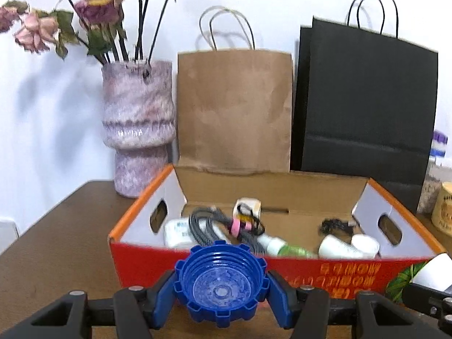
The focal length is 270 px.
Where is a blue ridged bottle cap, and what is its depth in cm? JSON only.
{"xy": [221, 284], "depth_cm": 14.7}
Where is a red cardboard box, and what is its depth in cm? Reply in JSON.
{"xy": [296, 200], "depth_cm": 42.9}
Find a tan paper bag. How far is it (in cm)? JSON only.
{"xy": [233, 95], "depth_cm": 43.5}
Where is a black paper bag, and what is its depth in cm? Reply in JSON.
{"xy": [373, 85], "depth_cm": 36.0}
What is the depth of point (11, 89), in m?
0.496
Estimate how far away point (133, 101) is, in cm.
38.8
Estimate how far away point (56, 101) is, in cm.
51.4
